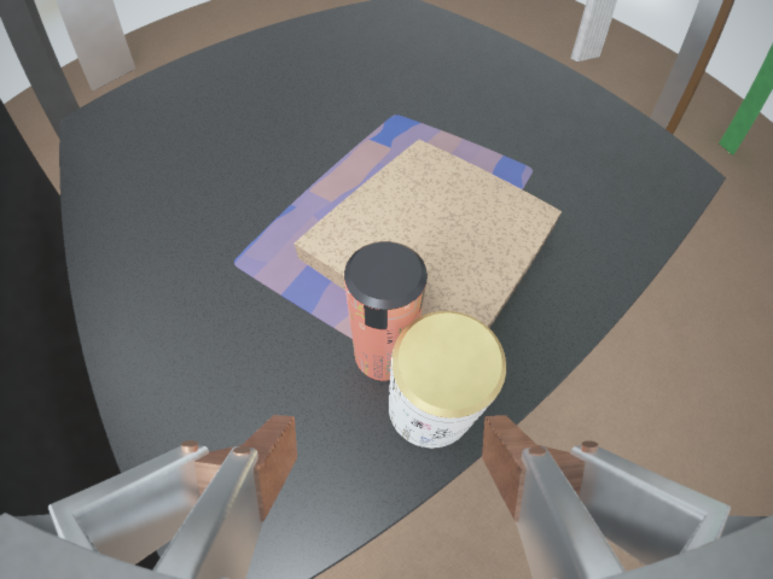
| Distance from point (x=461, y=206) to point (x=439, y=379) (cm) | 24.7 |
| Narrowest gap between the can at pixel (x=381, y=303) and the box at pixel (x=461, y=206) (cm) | 0.5 |
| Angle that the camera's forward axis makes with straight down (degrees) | 33 |
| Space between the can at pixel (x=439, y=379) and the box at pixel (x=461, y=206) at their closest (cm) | 0.9 |
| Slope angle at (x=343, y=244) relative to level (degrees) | 0 |
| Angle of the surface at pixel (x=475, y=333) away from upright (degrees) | 90 |
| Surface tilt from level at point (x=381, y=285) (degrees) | 0 |
